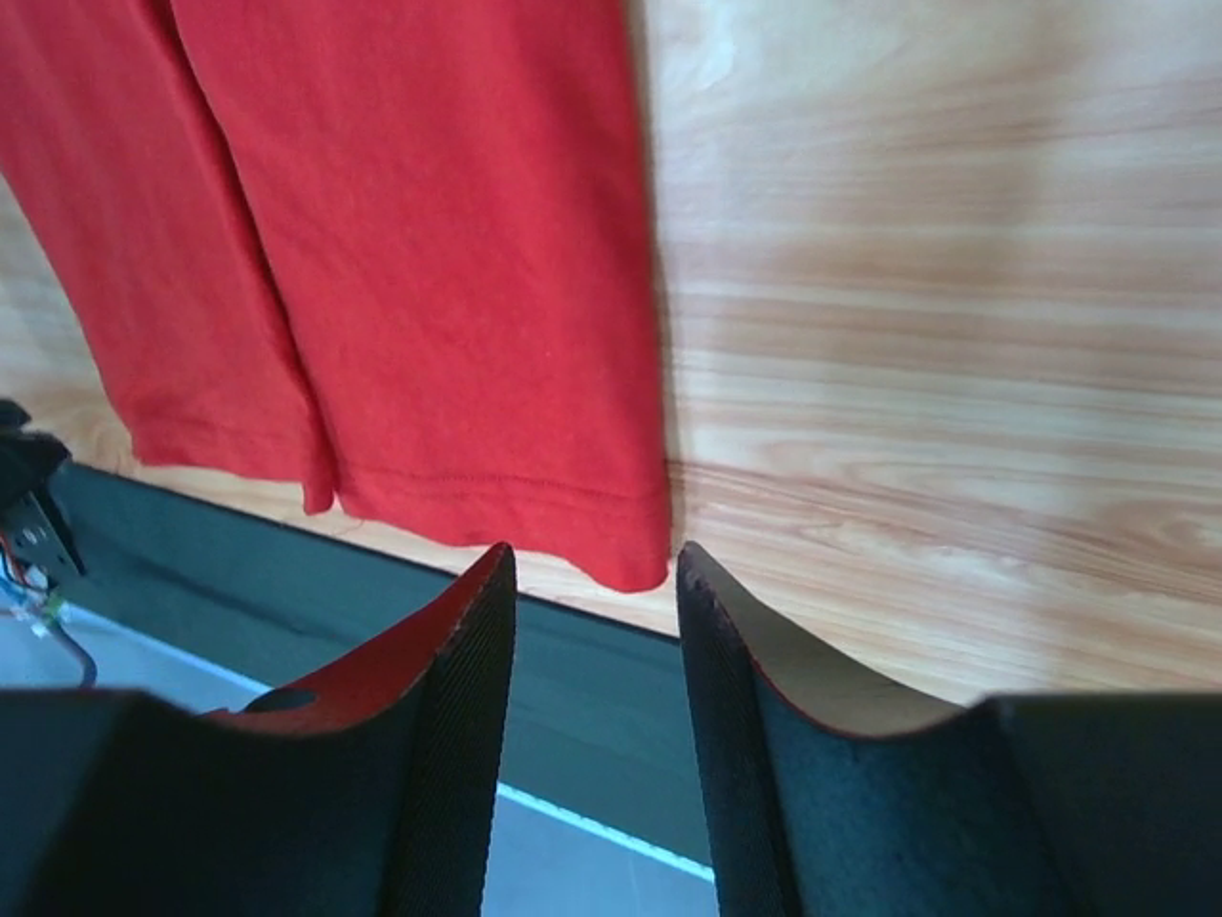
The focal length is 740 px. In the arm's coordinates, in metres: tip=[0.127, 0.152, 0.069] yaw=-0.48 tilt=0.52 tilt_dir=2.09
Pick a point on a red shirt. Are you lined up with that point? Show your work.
Red shirt: pixel (419, 249)
Going straight down, the gripper lands at: (695, 424)
Error right in the picture ~ -0.080 m
Error up in the picture ~ 0.036 m
Picture right, in the arm's axes = (cos(yaw), sin(yaw)) = (cos(-0.48), sin(-0.48)) = (0.887, -0.462)
Picture up, in the arm's axes = (-sin(yaw), cos(yaw)) = (0.462, 0.887)
Move = error right * picture right + error up * picture up = -0.080 * (0.887, -0.462) + 0.036 * (0.462, 0.887) = (-0.054, 0.069) m
Target = tip + move = (0.127, 0.152) + (-0.054, 0.069) = (0.073, 0.221) m
Length of the move = sqrt((-0.054)**2 + 0.069**2) = 0.088 m
Lined up (within 0.02 m)? 0.088 >= 0.02, so no
